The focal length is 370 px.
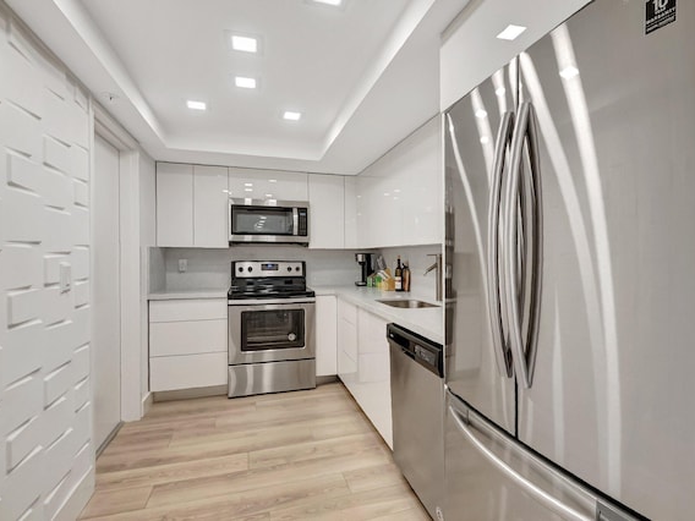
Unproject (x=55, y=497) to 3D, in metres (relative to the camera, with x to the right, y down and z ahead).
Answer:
(-1.26, 1.03, 1.66)

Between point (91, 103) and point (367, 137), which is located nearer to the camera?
point (91, 103)

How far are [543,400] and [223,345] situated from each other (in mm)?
2978

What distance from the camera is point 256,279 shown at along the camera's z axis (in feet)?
13.1

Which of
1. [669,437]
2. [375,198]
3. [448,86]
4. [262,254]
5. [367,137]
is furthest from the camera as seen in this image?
[262,254]

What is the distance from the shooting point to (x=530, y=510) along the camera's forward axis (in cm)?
98

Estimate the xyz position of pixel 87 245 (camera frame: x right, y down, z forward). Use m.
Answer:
(-1.33, -0.08, 1.96)

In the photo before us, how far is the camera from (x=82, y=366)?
1.91m

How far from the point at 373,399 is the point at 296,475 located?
0.67 metres

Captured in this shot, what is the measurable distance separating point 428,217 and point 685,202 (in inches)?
69.8

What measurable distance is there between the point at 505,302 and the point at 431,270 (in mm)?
1809

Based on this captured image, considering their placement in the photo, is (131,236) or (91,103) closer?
(91,103)

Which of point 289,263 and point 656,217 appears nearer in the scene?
point 656,217

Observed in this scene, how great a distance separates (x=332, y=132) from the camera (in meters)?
2.96

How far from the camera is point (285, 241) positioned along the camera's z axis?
3.82 meters

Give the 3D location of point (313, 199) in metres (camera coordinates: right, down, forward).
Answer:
(-0.35, -0.65, 3.96)

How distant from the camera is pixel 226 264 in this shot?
4.02m

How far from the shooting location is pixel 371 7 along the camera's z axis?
157 centimetres

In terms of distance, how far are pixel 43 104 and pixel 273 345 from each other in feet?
8.11

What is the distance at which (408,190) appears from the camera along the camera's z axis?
271 centimetres

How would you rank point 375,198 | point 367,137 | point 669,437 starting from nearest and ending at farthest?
point 669,437 < point 367,137 < point 375,198

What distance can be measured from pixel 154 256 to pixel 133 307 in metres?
0.68

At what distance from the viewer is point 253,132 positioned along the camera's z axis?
3.17m
